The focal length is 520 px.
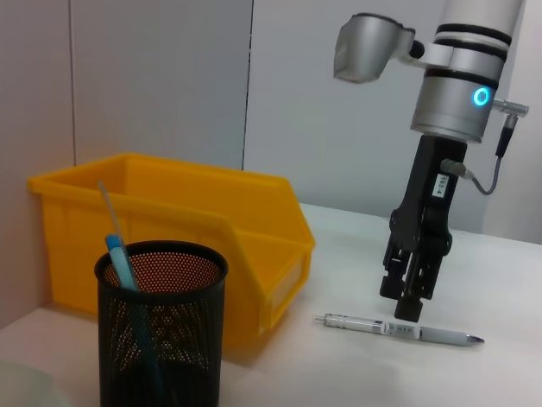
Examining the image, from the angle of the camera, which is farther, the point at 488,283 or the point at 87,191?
the point at 488,283

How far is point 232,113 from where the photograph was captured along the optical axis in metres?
0.81

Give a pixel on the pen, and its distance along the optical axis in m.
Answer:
(401,328), 0.472 m

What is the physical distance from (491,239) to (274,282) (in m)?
0.45

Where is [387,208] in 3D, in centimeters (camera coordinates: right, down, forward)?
(19.1, 0.9, 86.9)

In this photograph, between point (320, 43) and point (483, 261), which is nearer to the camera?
point (483, 261)

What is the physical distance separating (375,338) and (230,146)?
43.6cm

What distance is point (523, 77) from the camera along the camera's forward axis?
215.6 cm

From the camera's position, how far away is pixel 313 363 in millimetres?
426

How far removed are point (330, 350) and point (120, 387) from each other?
19.0 centimetres

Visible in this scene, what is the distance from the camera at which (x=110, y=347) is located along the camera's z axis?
317 millimetres

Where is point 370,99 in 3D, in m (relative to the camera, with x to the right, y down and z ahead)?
(0.156, -0.162, 0.825)

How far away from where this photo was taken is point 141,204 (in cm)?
40.6

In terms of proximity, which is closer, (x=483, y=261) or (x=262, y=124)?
(x=483, y=261)

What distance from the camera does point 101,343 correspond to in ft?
1.07

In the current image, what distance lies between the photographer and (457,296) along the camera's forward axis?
56.5 cm

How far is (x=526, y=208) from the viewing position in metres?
2.29

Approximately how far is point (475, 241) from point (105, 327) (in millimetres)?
569
